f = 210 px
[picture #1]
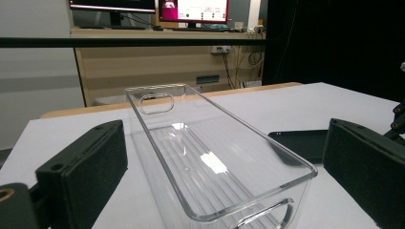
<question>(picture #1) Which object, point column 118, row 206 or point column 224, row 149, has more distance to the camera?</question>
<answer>point column 224, row 149</answer>
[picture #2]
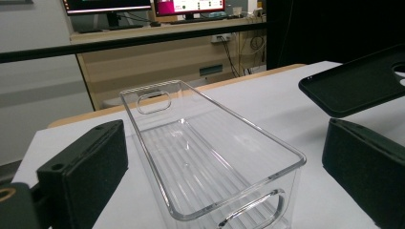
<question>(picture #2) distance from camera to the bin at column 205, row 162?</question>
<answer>26.2 cm</answer>
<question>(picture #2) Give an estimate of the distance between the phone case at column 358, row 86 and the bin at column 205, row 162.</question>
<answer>21.3 cm</answer>
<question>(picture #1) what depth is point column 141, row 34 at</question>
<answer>134.1 cm</answer>
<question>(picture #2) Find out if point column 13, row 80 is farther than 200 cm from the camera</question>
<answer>no</answer>
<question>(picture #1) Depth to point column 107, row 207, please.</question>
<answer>20.4 cm</answer>
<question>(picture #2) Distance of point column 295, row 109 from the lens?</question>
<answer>38.0 cm</answer>
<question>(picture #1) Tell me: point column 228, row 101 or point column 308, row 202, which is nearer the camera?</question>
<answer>point column 308, row 202</answer>
